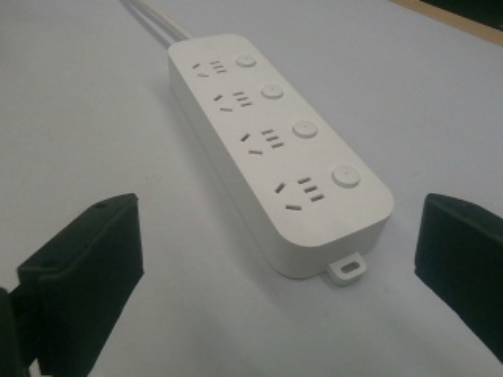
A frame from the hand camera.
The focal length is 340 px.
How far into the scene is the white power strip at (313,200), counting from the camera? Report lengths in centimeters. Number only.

17.0

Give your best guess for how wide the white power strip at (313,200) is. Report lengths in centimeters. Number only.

7.4

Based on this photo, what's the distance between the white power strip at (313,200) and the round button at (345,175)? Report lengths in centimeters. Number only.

2.5

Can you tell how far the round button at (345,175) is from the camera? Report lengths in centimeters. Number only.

18.0

